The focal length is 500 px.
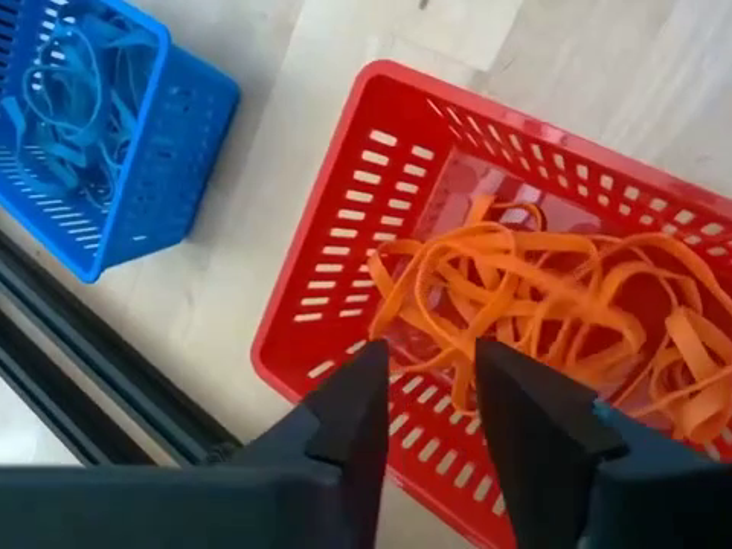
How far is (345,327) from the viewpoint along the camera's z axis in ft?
0.666

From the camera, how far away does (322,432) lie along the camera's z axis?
0.211 ft

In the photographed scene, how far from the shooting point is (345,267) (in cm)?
18.7

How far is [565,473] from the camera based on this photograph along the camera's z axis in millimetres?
64

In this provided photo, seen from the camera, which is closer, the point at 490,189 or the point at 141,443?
the point at 490,189

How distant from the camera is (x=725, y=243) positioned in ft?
0.418

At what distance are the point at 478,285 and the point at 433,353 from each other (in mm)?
36

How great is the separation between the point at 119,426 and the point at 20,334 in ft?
0.346

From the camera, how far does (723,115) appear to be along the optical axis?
0.151 metres

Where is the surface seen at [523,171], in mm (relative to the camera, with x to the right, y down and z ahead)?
(57, -37, 175)

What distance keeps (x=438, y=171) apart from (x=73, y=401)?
270mm

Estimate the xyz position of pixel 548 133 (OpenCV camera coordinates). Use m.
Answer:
(0.046, -0.035, 0.122)

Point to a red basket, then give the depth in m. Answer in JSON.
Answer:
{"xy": [346, 199], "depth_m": 0.169}

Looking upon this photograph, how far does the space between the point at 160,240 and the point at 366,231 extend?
11.8 centimetres

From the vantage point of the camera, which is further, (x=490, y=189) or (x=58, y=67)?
(x=58, y=67)

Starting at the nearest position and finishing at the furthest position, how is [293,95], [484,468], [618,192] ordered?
[618,192]
[484,468]
[293,95]

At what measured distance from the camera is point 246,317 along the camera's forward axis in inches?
10.01

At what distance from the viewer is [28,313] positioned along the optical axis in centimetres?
31.4
